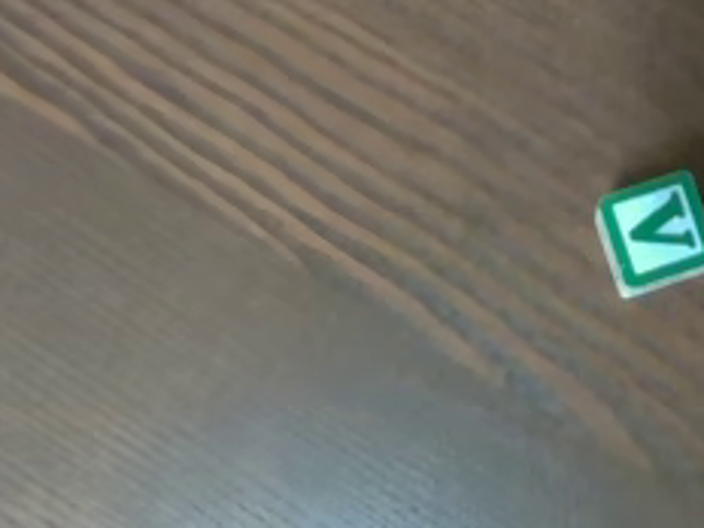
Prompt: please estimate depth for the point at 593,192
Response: 32.8 cm

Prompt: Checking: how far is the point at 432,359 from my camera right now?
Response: 33.2 cm

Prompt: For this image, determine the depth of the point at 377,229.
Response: 34.2 cm

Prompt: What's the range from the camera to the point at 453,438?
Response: 32.7 cm

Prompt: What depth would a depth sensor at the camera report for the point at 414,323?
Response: 33.5 cm

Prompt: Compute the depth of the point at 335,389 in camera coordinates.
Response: 33.8 cm

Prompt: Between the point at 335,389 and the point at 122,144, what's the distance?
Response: 11.0 cm

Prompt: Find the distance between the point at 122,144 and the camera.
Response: 36.4 cm

